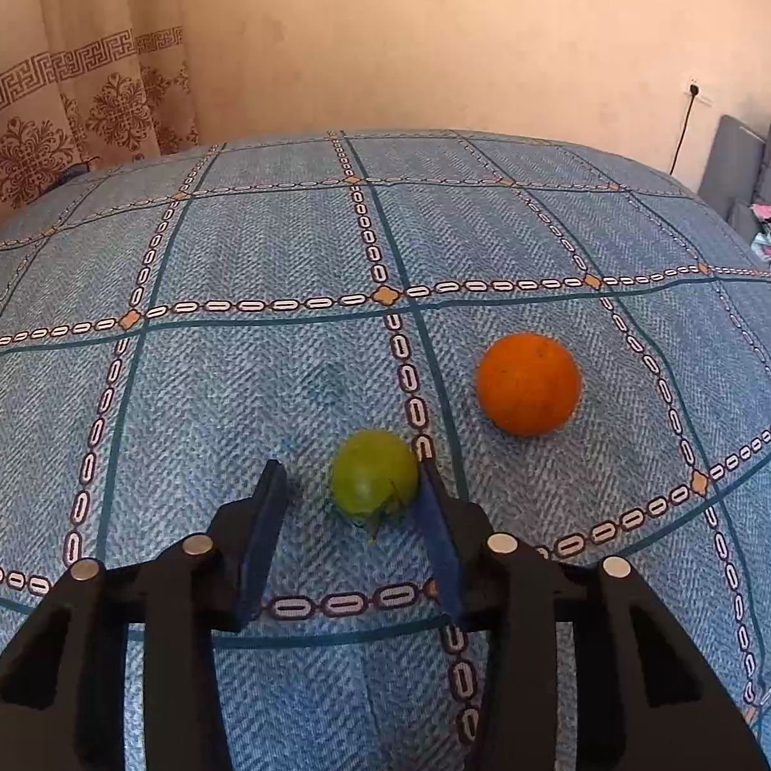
Prompt: After the orange at (529, 383) and the small green tomato at (374, 472) trade places, the orange at (529, 383) ends up on which side of where it started in the image, right or left?
Response: left

Prompt: Suppose the robot spins its wrist half a turn around the camera's viewing axis. Would the orange at (529, 383) then appear right or left of the small green tomato at (374, 472)?
Response: left

